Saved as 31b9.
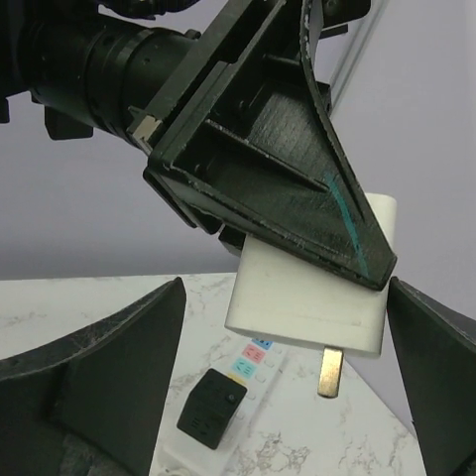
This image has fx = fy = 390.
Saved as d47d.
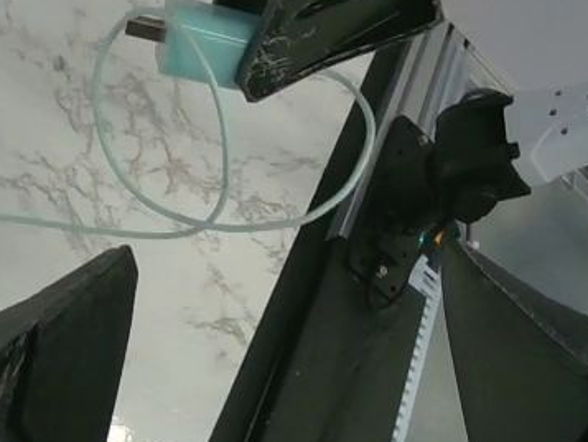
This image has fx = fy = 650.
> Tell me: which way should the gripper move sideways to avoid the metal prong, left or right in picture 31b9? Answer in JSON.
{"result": "left"}
